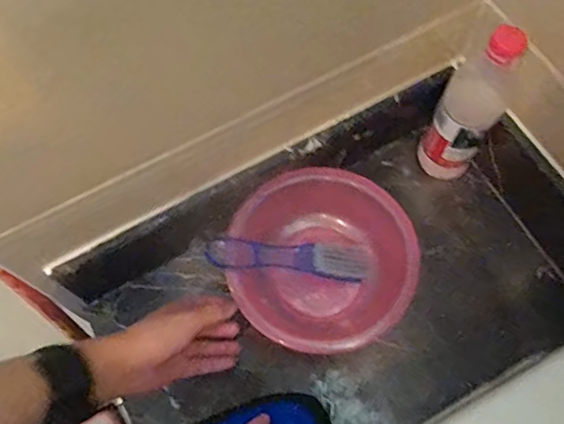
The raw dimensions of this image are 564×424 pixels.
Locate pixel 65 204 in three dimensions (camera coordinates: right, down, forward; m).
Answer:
(-0.189, -0.007, 0.482)

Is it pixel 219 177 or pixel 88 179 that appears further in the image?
pixel 219 177

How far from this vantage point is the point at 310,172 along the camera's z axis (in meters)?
0.61

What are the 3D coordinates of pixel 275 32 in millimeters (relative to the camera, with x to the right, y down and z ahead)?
(-5, -141, 433)

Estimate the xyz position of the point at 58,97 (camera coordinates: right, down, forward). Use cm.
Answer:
(-14.8, -7.6, 36.5)

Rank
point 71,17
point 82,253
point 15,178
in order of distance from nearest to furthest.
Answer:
point 71,17, point 15,178, point 82,253

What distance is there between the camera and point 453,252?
2.189 feet

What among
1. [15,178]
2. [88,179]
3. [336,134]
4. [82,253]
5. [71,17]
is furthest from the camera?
[336,134]

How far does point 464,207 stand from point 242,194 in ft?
0.91

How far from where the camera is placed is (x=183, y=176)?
21.28 inches

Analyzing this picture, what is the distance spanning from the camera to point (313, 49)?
47.9 centimetres

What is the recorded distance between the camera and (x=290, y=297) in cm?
61.3

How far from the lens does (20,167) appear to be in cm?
41.8

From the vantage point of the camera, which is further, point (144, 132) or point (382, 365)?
point (382, 365)

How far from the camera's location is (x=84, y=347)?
43.3cm

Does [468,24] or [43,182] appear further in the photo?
[468,24]

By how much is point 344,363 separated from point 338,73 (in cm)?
30.6

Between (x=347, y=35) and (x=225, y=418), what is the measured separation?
398mm

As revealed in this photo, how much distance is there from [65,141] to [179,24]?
125 mm

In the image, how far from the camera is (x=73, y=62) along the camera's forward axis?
1.145 feet

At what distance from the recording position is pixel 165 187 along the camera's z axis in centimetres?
54.6

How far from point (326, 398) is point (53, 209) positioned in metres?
0.33

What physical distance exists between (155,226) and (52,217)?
4.54 inches
